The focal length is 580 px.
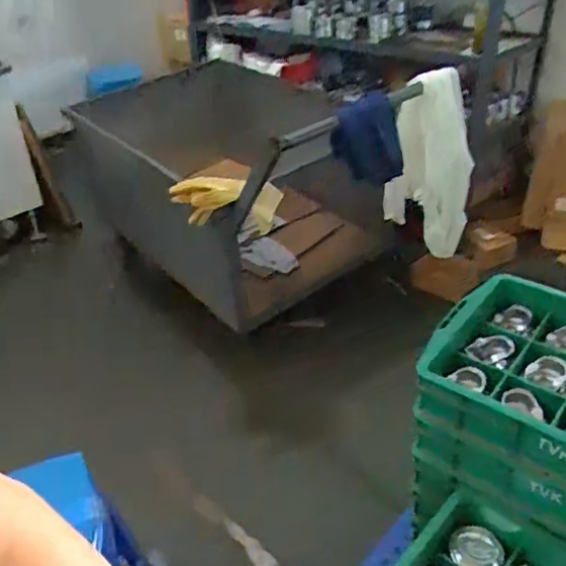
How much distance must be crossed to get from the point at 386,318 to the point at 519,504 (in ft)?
4.33

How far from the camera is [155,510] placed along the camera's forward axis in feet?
4.97

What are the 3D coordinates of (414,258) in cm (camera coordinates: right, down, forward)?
(46.6, -8.8, 206.4)

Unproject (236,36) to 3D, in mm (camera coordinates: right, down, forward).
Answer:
(-217, -1135, 2691)

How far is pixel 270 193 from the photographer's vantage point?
1.56 metres

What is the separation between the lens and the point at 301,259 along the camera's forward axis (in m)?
2.10

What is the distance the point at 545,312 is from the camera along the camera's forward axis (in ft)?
3.39

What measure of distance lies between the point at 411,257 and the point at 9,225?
5.255 feet

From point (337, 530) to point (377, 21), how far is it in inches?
78.65

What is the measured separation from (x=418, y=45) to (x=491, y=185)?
0.60 meters

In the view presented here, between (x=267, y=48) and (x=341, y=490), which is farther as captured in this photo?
(x=267, y=48)

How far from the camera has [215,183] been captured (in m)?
1.49

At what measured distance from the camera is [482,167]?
229.9 cm

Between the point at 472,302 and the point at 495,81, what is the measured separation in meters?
1.36

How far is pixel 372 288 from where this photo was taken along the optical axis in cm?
212.5

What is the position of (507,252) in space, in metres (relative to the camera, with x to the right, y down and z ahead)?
(0.872, -0.120, 2.264)

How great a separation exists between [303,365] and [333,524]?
88.7 centimetres

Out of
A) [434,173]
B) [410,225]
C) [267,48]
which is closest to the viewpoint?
[434,173]

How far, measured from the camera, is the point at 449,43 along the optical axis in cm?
211.7

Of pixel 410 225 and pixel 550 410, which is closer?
pixel 550 410

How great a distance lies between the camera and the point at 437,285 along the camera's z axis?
2233mm

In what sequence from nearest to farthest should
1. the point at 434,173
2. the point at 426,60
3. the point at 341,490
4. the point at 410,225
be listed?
1. the point at 341,490
2. the point at 434,173
3. the point at 410,225
4. the point at 426,60

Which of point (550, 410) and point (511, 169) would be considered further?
point (511, 169)
